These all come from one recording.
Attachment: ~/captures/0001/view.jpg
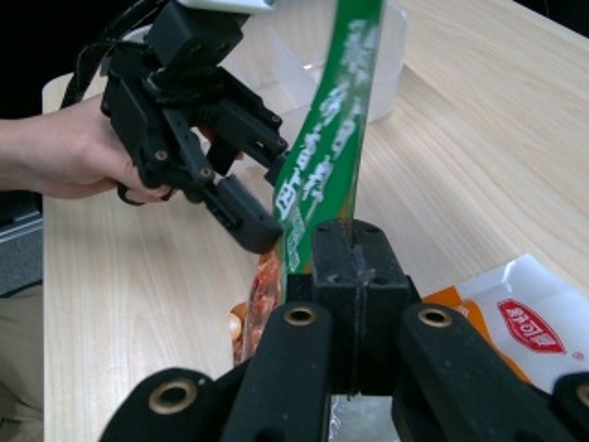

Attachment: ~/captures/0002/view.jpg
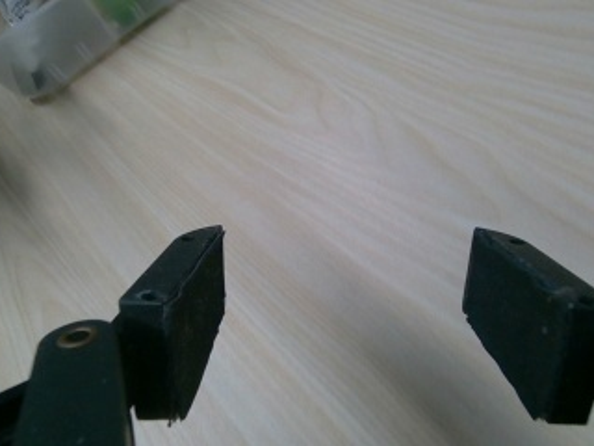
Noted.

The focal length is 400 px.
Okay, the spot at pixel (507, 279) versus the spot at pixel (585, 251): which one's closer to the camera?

In the depth comparison of the spot at pixel (507, 279) and the spot at pixel (585, 251), the closer one is the spot at pixel (507, 279).

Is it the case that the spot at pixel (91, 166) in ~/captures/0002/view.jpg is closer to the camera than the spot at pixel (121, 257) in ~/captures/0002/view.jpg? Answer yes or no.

no

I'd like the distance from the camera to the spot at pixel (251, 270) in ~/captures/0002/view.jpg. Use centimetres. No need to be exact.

The distance from the camera to the spot at pixel (251, 270) in ~/captures/0002/view.jpg is 18 centimetres.

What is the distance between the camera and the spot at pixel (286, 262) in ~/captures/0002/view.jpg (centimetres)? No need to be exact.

From where the picture was taken, the spot at pixel (286, 262) in ~/captures/0002/view.jpg is about 18 centimetres away.

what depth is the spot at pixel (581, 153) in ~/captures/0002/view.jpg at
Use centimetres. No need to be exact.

Along the camera's viewing axis, the spot at pixel (581, 153) in ~/captures/0002/view.jpg is 17 centimetres out.

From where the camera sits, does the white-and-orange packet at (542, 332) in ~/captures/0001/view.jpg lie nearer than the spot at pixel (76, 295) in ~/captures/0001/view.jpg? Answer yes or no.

yes

